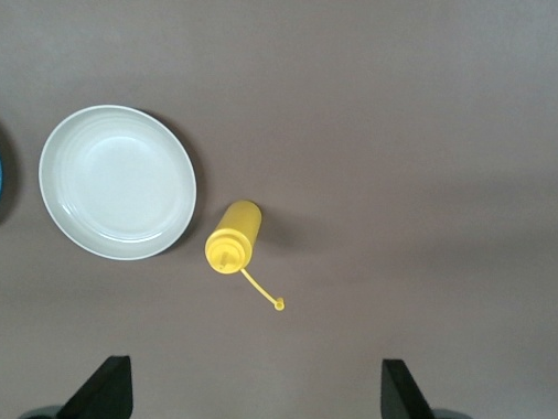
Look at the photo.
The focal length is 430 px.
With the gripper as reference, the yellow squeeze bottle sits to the left.
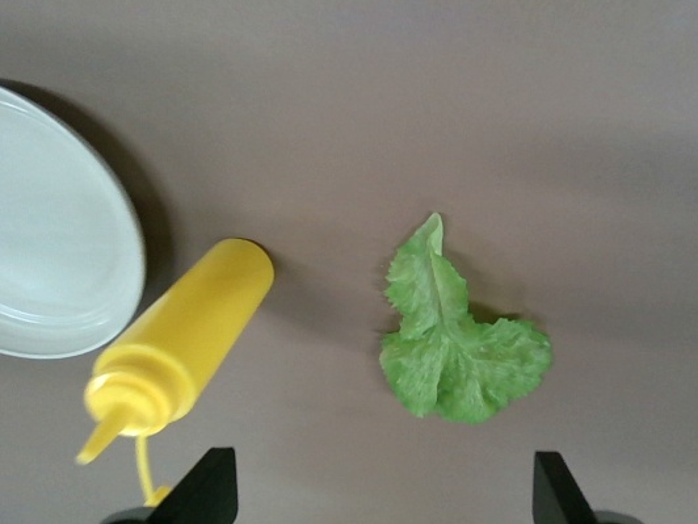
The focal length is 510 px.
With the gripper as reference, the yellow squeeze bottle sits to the left.
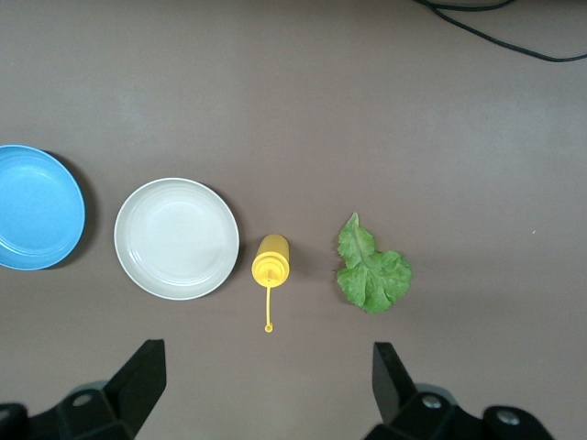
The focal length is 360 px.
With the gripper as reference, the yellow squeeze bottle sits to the left.
